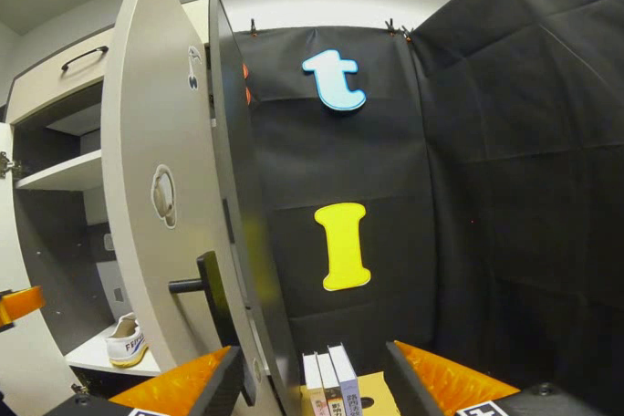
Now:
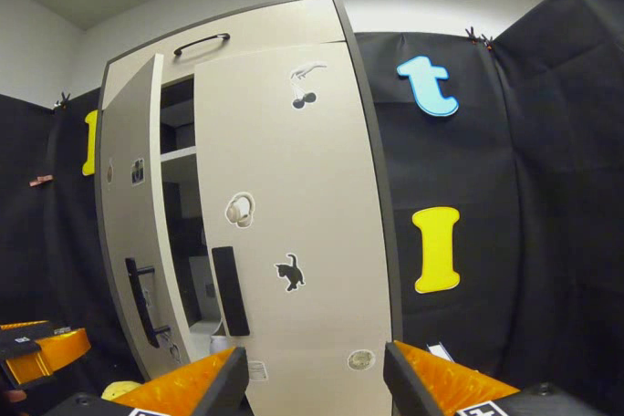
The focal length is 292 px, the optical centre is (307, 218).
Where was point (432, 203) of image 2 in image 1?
[336, 200]
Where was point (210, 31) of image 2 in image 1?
[93, 44]
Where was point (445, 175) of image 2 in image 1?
[350, 170]
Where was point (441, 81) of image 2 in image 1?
[349, 75]
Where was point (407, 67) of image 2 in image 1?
[313, 61]
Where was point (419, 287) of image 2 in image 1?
[327, 285]
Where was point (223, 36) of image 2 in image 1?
[102, 48]
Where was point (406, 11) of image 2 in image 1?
[323, 5]
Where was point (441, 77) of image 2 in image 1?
[349, 70]
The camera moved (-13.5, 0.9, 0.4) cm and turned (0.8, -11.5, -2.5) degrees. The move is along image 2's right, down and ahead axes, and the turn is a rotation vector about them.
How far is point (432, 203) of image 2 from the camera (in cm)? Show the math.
Same point in image 1: (336, 200)
Lens distortion: too large to triangulate
Depth by eye ≈ 92.2 cm
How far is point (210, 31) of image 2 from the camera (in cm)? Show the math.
Same point in image 1: (93, 44)
Lens distortion: too large to triangulate
Depth by eye ≈ 43.2 cm
